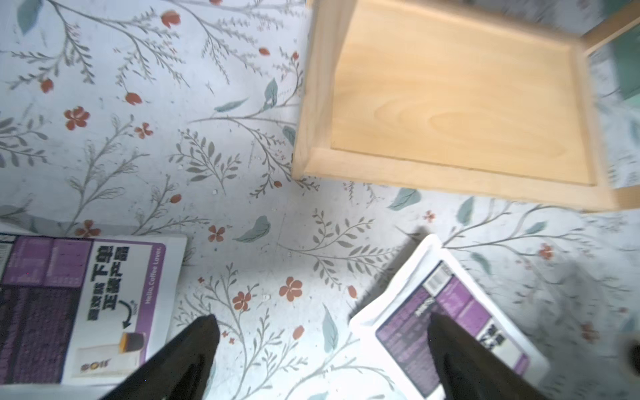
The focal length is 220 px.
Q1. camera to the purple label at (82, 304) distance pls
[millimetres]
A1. 133 millimetres.

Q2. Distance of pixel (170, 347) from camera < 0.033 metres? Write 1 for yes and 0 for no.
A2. 0

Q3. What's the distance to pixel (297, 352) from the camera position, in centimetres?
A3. 15.9 centimetres.

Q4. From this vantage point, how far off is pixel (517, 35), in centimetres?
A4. 22.6 centimetres.

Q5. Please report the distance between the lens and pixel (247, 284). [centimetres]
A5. 16.3 centimetres.

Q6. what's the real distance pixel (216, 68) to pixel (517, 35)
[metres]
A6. 0.293 metres.

